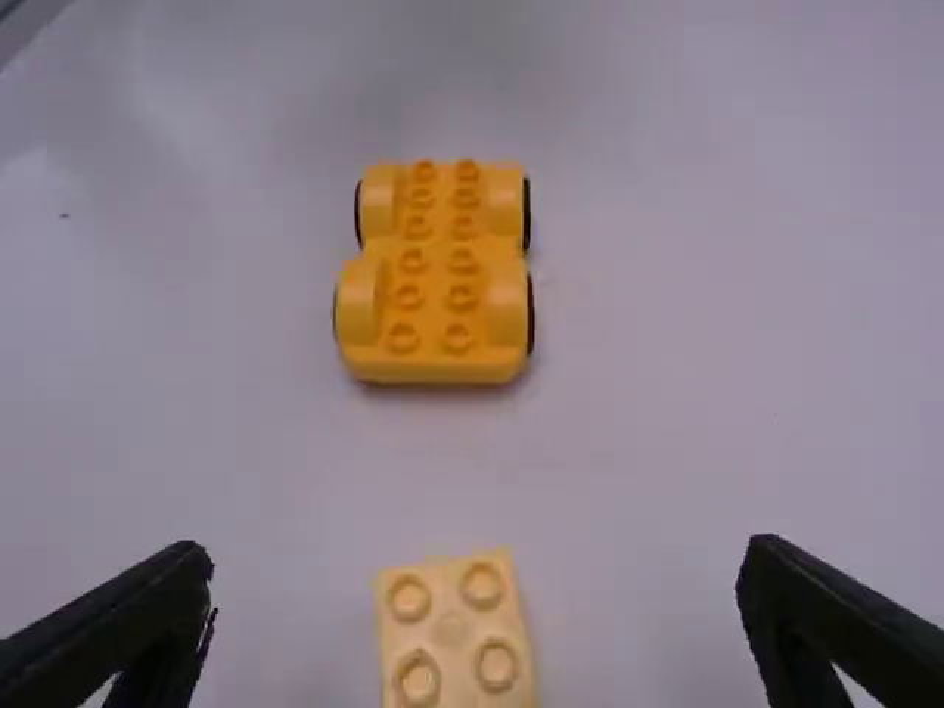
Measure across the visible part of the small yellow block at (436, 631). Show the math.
Physical size ≈ 3.2 cm
Edges: (377, 634), (526, 627)
Size in the image = sqrt((526 - 377)^2 + (634 - 627)^2) = 149 px
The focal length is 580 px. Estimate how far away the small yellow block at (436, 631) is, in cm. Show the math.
Depth = focal length * physical size / size in the image = 580 * 3.2 / 149 = 12.5 cm
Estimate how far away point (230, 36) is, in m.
0.33
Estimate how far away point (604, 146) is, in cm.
26.0
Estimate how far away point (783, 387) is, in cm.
18.1
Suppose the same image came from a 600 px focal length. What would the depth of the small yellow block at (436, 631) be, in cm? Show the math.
Depth = focal length * physical size / size in the image = 600 * 3.2 / 149 = 12.9 cm
